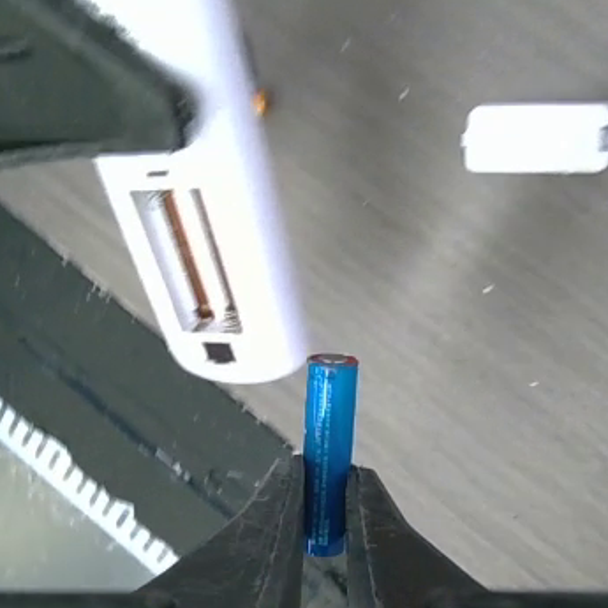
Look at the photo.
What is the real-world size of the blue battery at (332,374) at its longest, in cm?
4.1 centimetres.
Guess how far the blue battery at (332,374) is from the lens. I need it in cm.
13.6 centimetres.
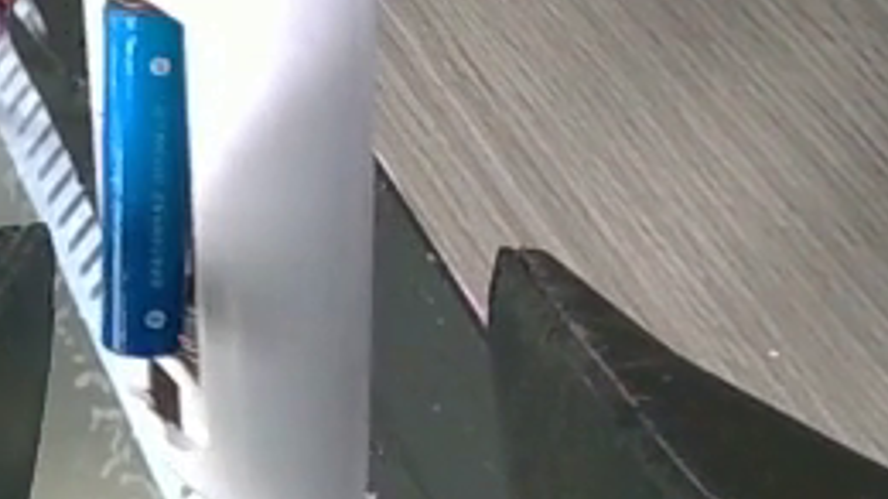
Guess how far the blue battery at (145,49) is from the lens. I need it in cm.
14.6 centimetres.
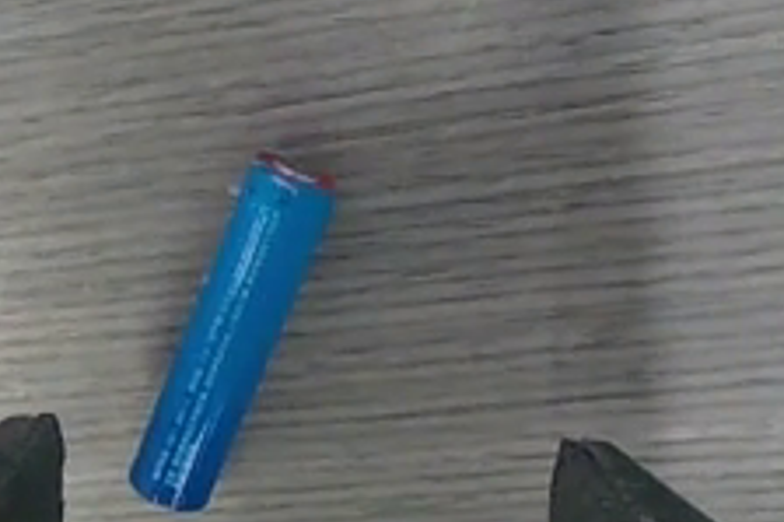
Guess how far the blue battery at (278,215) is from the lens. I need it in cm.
14.8 centimetres.
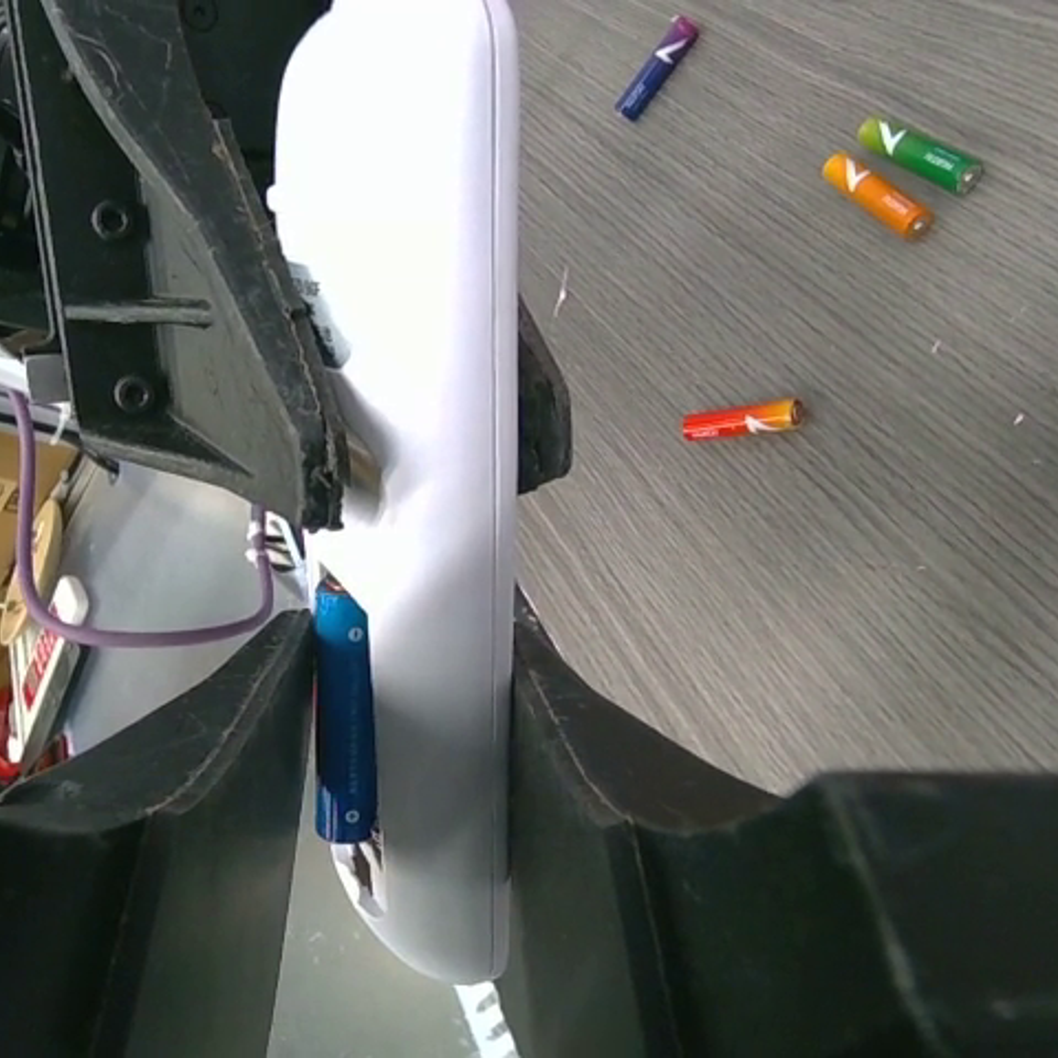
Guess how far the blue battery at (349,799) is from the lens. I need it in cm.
12.8 centimetres.
